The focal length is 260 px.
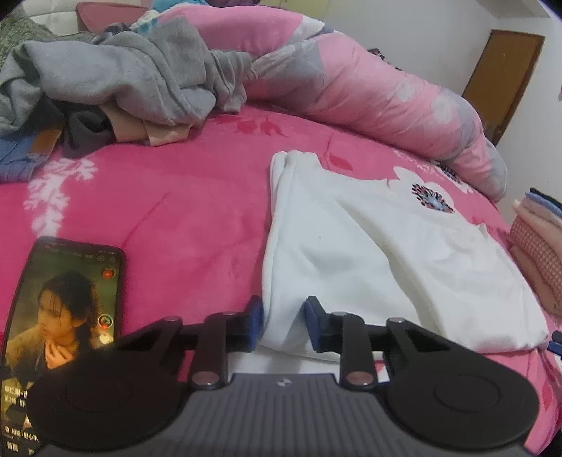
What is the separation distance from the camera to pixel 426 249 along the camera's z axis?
0.289 m

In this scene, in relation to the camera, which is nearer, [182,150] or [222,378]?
[222,378]

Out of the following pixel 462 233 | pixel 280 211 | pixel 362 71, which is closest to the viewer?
pixel 280 211

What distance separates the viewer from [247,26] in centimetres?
40.2

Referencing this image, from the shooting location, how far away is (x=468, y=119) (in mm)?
659

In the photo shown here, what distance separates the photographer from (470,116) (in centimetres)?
66.5

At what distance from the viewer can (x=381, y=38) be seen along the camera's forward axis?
1.800 metres

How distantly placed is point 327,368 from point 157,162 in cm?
26.1

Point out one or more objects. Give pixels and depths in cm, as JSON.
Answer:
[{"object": "pink floral bed cover", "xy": [196, 211], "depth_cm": 22.2}, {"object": "white garment", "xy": [386, 259], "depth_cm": 21.2}, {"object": "phone", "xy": [66, 316], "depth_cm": 10.5}, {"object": "rolled pink quilt", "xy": [368, 80], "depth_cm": 51.8}]

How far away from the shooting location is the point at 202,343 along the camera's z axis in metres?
0.078

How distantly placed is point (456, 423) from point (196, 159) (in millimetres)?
326

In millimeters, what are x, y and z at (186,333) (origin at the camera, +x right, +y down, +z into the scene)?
(-36, 34, 88)

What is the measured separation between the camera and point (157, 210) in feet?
0.673

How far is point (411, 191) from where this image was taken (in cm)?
47.9

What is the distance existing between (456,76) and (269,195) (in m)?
2.952

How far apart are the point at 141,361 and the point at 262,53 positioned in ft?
1.901

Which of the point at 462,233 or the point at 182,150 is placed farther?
the point at 462,233

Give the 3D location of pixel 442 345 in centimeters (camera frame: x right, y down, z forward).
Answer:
(5.4, 3.5, 7.1)
